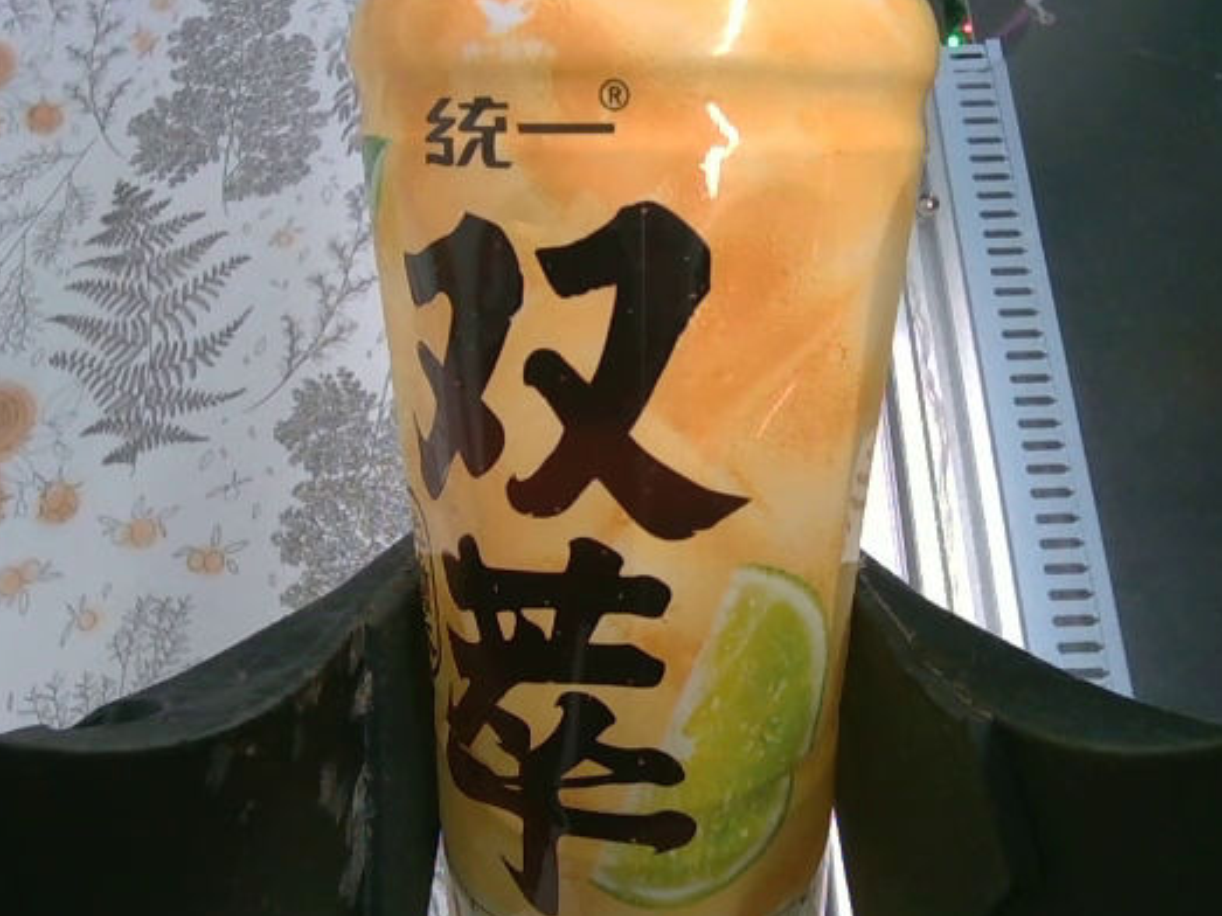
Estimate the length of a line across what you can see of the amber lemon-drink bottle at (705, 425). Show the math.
True size ≈ 4.9 cm
Endpoints: (400, 425), (875, 425)
Size in pixels = 875 − 400 = 475 px
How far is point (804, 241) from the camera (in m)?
0.077
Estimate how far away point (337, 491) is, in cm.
41.2
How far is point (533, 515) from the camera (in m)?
0.086
